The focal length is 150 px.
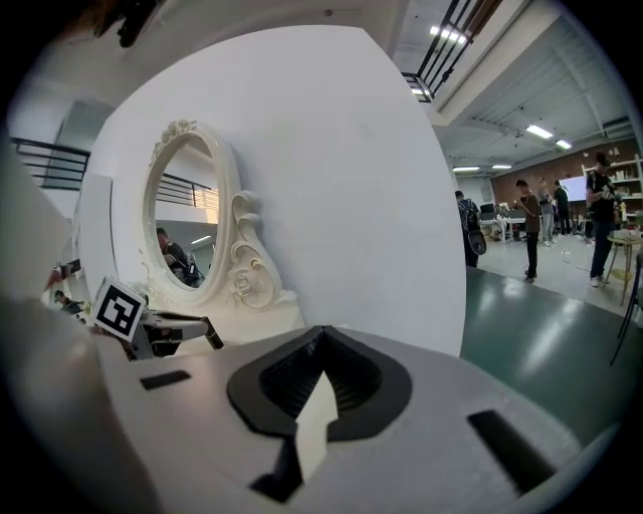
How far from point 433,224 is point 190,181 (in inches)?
33.39

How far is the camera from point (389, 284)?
41.0cm

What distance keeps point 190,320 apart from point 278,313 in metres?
0.210

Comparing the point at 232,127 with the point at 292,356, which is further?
the point at 232,127

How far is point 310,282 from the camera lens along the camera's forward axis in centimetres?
42.6

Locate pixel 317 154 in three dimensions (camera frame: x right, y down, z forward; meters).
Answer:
(-0.020, -0.284, 0.394)

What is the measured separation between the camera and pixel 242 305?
396 mm

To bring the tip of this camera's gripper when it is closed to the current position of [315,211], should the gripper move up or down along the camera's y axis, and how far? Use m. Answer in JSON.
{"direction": "up", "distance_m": 0.166}

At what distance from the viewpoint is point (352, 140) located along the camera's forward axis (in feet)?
1.256

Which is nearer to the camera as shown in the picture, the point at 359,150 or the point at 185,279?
the point at 359,150

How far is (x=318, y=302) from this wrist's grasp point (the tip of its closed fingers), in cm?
33.5

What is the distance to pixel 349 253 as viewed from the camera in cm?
41.3

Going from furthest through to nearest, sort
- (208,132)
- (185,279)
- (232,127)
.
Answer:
1. (185,279)
2. (232,127)
3. (208,132)

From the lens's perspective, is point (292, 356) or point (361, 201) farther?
point (361, 201)

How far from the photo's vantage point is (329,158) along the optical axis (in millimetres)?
394

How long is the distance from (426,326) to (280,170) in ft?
2.194

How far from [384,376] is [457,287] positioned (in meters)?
0.537

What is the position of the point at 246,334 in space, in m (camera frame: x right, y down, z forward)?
(-0.170, 0.181, 0.286)

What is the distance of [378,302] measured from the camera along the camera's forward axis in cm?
41.5

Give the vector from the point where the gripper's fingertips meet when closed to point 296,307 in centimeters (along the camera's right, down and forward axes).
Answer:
(-6.8, 9.6, 28.2)

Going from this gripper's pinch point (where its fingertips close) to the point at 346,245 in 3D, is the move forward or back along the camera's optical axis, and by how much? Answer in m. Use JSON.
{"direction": "forward", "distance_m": 0.306}

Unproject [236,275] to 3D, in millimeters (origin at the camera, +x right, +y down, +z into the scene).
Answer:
(-239, 64, 375)

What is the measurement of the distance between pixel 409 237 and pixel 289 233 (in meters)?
0.340

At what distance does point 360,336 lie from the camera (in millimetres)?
89

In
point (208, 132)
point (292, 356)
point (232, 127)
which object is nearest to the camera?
point (292, 356)

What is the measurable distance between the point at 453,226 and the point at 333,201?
14.93 inches

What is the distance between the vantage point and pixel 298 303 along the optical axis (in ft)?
1.417
